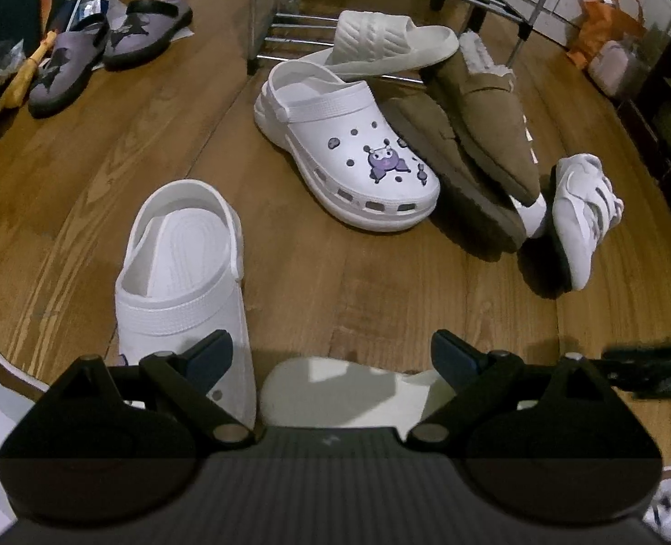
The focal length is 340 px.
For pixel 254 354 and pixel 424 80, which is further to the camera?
pixel 424 80

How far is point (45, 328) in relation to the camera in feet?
0.852

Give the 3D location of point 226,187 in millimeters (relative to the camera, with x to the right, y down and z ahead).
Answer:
(-123, -95, 367)

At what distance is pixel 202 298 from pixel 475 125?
0.287 meters

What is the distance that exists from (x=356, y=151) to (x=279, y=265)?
13.5 centimetres

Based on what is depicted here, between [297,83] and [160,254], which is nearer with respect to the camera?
[160,254]

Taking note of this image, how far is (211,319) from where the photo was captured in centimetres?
21.0

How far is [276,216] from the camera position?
0.358m

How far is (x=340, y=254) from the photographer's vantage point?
35.0 cm

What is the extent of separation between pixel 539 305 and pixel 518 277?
0.044 m

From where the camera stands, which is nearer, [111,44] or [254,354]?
[254,354]

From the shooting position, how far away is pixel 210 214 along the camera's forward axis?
0.261 m

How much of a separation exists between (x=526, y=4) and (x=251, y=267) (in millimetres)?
1460

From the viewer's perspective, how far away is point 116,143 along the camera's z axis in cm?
37.6

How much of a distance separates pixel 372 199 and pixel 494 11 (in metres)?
0.381

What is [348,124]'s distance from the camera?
0.319m

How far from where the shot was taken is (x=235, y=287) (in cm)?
23.9

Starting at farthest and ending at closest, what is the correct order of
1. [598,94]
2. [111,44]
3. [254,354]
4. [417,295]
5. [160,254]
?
[598,94], [111,44], [417,295], [254,354], [160,254]

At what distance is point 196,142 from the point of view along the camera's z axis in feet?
1.289

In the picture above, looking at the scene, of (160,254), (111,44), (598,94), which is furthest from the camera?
(598,94)

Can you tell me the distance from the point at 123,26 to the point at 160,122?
0.948 feet

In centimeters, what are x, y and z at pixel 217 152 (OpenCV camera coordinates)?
(-14.6, -14.8, 39.0)

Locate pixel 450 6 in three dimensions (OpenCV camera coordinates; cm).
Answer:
(39.3, -89.1, 84.6)
